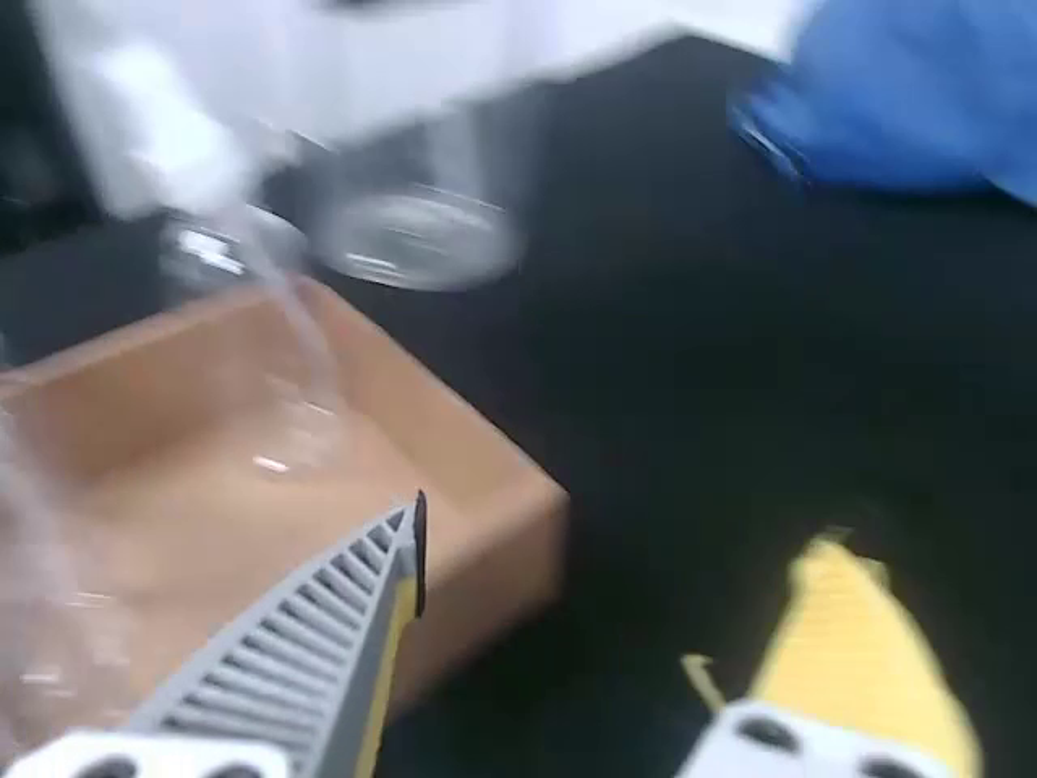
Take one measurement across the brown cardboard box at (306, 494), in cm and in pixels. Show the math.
Actual size ≈ 14.3 cm
Edges: (95, 587), (482, 418)
Apparent size = √((482 - 95)² + (587 - 418)²) = 422 px
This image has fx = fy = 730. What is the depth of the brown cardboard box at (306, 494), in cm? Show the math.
Distance = focal length · actual size / apparent size = 730 · 14.3 / 422 = 24.7 cm
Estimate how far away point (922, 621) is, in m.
0.231
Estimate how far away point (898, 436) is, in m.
0.291
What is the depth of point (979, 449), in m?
0.284
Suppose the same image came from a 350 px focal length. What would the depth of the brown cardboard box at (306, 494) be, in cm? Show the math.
Distance = focal length · actual size / apparent size = 350 · 14.3 / 422 = 11.9 cm
